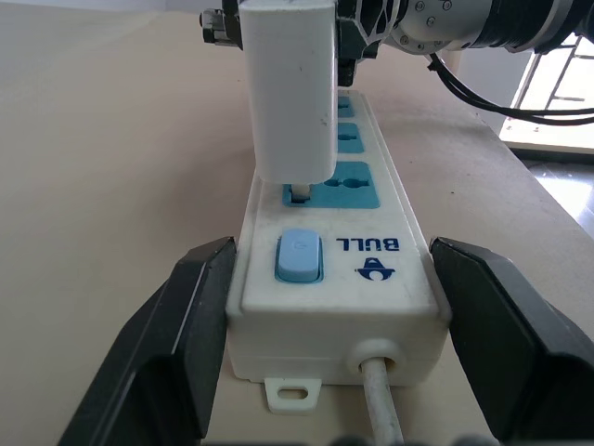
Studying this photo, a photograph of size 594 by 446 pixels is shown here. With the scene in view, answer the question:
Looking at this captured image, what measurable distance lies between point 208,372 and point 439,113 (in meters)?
0.267

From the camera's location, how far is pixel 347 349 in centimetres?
9.2

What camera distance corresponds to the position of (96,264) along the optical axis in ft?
0.438

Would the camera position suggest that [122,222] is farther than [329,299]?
Yes

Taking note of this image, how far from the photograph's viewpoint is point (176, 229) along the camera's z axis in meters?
0.153

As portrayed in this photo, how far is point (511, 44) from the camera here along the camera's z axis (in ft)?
0.742

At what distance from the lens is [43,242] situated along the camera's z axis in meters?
0.140

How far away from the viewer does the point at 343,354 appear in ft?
0.306

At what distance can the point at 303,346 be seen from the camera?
93 millimetres

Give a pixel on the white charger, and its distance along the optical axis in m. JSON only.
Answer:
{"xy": [288, 94], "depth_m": 0.084}

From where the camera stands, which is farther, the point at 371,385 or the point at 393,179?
the point at 393,179

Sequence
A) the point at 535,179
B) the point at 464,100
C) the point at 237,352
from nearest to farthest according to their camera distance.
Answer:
the point at 237,352
the point at 535,179
the point at 464,100

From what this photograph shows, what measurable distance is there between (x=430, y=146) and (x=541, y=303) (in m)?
0.184

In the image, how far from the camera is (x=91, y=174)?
0.180m

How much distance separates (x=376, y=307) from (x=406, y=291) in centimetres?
1.0

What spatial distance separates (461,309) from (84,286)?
0.118 meters

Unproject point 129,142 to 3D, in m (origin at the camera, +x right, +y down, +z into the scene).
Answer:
(-0.095, -0.047, 0.208)

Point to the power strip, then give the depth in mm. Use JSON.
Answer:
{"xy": [339, 306], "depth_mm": 85}

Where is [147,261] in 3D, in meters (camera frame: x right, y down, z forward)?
(-0.056, 0.014, 0.137)
